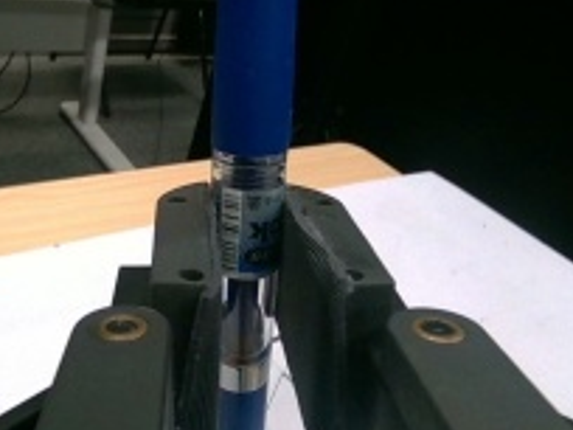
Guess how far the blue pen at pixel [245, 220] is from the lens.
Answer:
About 96 millimeters.
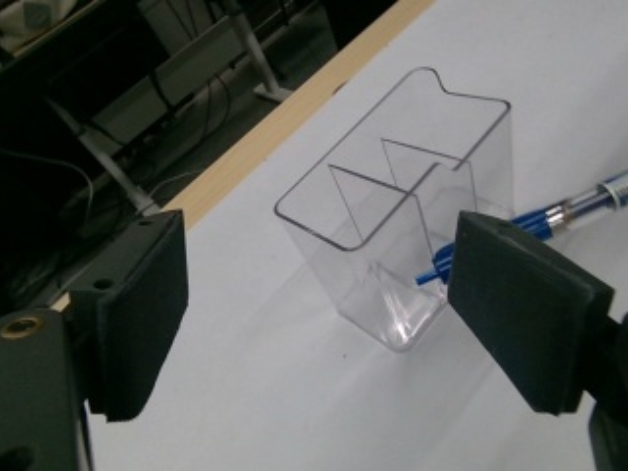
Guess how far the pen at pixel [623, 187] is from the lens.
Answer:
About 156 millimeters.
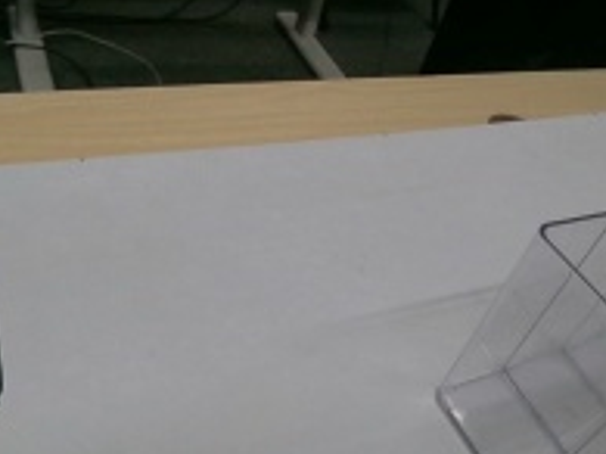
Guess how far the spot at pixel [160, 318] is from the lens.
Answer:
About 302 millimeters.
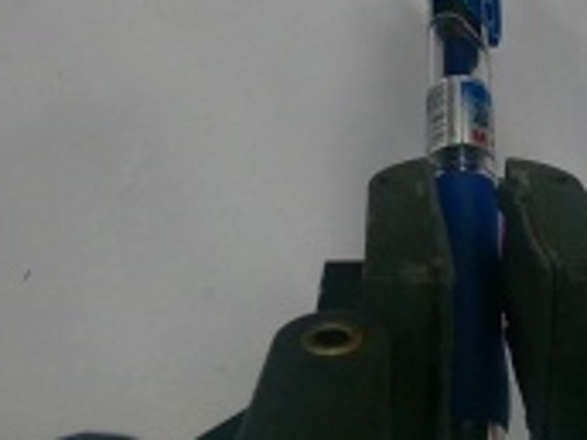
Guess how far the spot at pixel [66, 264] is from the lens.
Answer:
About 166 millimeters.
